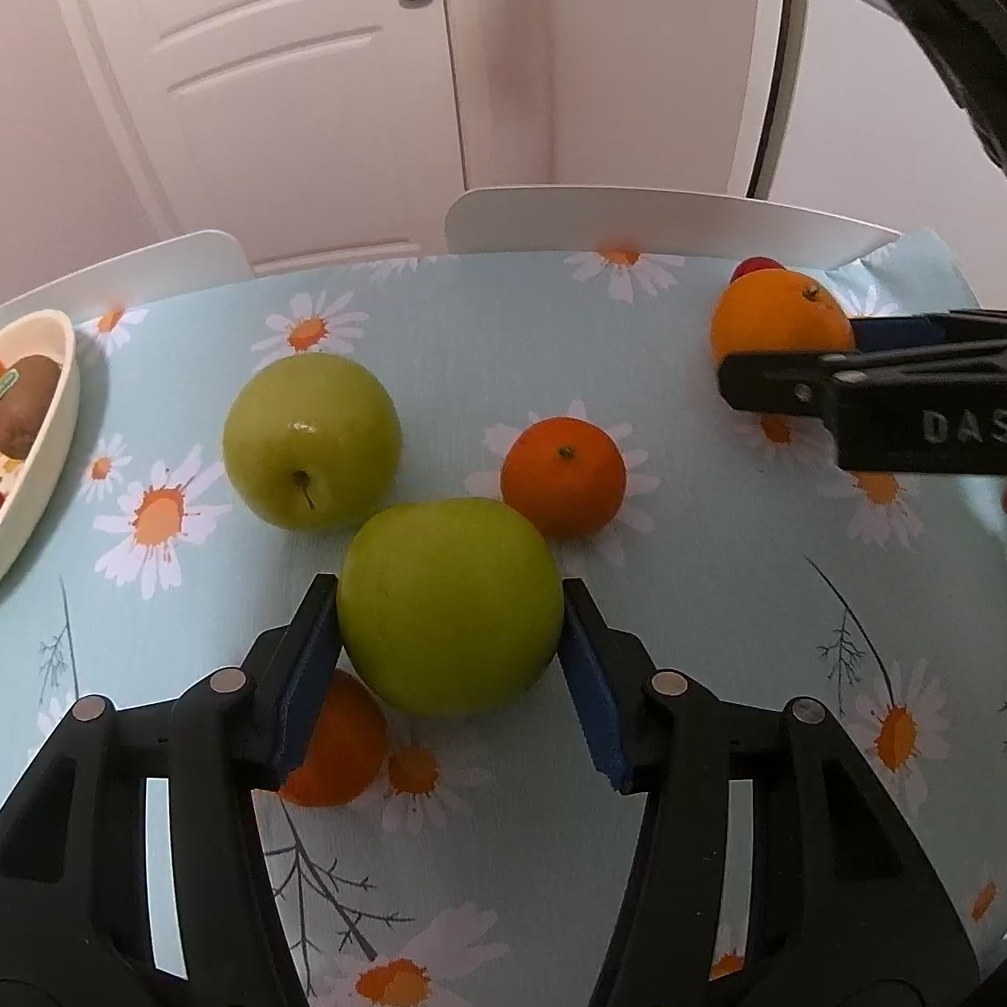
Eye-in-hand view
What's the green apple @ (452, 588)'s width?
about 5 centimeters
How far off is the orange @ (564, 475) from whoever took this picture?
about 13 centimeters
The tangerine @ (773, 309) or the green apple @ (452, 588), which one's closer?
the green apple
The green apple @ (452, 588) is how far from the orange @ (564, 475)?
about 5 centimeters
